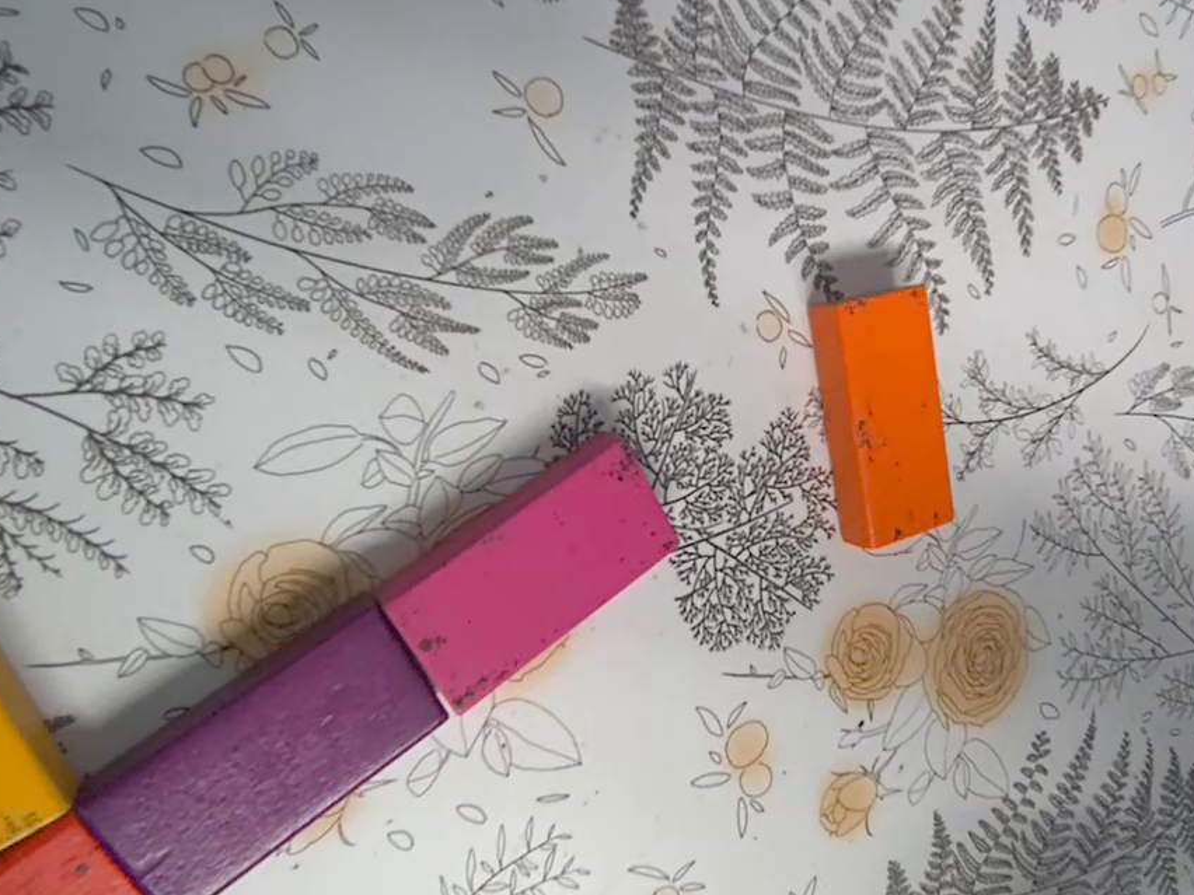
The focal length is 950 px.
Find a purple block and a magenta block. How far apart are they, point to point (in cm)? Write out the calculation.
Purple block: at (303, 730), depth ≈ 18.5 cm
Magenta block: at (545, 555), depth ≈ 20.4 cm
Gap across the image ≈ 5.3 cm
Depth gap = 20.4 - 18.5 = 1.9 cm
Straight-line distance = √(gap across the image² + depth gap²) = √(5.3² + 1.9²) = 5.6 cm
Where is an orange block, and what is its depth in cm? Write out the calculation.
Pixel: (873, 338)
Edge pixels: (867, 298), (902, 538)
Span in the image = √((902 - 867)² + (538 - 298)²) = 243 px
Real span ≈ 5.8 cm
Depth = focal length × real span / span in the image = 950 × 5.8 / 243 = 22.7 cm
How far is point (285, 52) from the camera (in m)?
0.184
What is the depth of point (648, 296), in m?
0.225
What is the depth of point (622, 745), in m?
0.232
